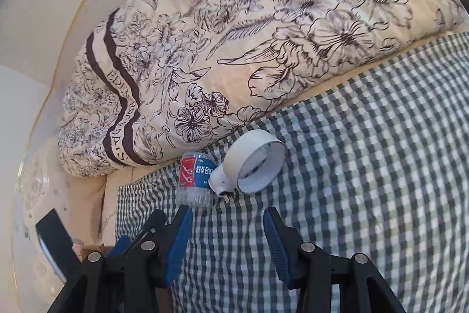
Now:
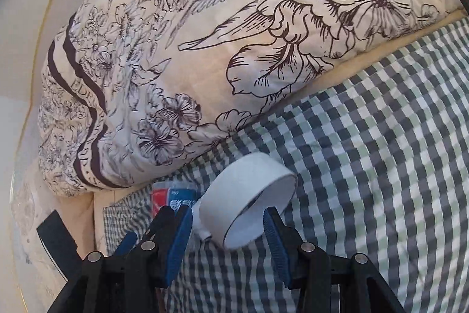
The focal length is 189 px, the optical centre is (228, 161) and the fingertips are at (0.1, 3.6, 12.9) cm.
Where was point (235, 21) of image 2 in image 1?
[257, 51]
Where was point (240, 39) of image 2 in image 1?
[258, 63]
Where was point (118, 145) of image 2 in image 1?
[154, 126]
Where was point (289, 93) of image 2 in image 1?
[286, 99]
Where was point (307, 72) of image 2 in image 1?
[297, 86]
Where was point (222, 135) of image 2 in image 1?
[240, 123]
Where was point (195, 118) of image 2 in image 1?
[224, 109]
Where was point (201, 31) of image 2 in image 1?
[234, 53]
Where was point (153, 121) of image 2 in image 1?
[191, 109]
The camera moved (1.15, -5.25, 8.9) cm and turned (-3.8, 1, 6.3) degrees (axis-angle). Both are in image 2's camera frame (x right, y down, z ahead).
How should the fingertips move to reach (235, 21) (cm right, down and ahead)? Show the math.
In image 1: (257, 51)
Lens distortion: too large to triangulate
Depth by eye ≈ 12.2 cm
Right of the camera ≈ 0.6 cm
Down from the camera ≈ -11.3 cm
From the fingertips = (right, down, depth) - fingertips = (0.6, -11.3, 12.2) - (0.1, 3.6, 12.9) = (0.5, -14.9, -0.7) cm
Would closing now pinch that exact spot? no
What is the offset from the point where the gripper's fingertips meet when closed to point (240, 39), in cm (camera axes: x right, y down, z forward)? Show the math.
In image 1: (258, 63)
Lens distortion: too large to triangulate
Depth by eye ≈ 12.8 cm
Right of the camera ≈ 0.9 cm
Down from the camera ≈ -9.7 cm
From the fingertips = (right, down, depth) - fingertips = (0.9, -9.7, 12.8) - (0.1, 3.6, 12.9) = (0.8, -13.3, -0.1) cm
Would closing now pinch that exact spot? no
